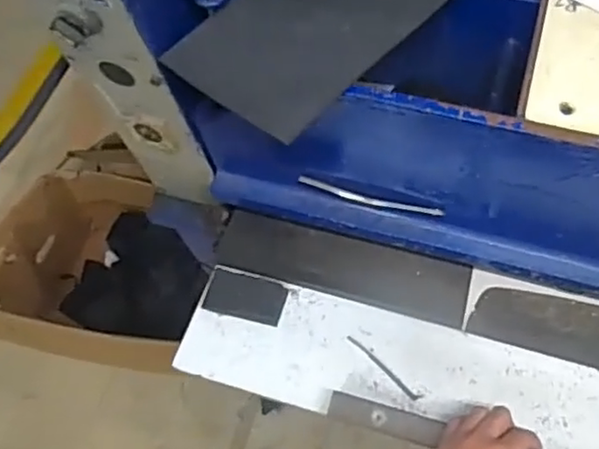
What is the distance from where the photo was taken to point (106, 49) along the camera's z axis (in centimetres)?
55.6

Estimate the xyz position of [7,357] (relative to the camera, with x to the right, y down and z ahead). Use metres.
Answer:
(-0.818, 0.372, 1.956)

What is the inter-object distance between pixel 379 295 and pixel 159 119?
0.299 metres

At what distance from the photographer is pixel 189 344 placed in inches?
28.24

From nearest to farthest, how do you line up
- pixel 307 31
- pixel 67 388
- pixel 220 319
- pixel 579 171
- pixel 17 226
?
pixel 579 171 < pixel 307 31 < pixel 220 319 < pixel 17 226 < pixel 67 388

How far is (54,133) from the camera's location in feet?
7.116

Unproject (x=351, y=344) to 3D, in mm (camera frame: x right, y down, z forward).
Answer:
(57, 128, 687)

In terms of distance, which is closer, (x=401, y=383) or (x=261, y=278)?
(x=401, y=383)

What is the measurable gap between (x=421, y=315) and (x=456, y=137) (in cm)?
25.7

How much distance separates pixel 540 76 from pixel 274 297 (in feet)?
1.264

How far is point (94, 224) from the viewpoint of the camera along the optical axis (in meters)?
2.021

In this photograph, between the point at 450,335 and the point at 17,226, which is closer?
the point at 450,335

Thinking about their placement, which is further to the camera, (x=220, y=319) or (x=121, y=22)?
(x=220, y=319)

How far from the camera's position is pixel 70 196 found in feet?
6.000

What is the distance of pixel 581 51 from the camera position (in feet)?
1.574

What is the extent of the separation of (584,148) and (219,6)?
1.106 ft

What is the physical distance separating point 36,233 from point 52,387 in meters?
0.472

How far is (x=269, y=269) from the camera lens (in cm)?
74.0

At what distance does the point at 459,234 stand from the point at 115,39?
0.359 m

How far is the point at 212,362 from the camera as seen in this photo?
0.705 m

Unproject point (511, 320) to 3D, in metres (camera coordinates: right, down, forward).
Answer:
(0.222, 0.101, 0.648)

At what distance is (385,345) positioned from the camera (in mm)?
681

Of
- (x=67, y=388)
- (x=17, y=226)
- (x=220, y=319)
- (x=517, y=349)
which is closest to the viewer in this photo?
(x=517, y=349)
